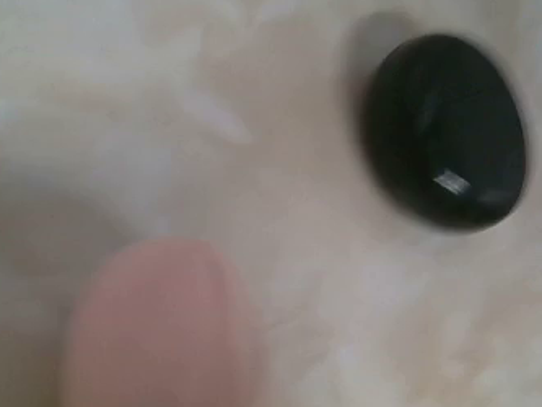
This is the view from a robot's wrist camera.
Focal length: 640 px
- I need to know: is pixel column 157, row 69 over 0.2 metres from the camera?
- no
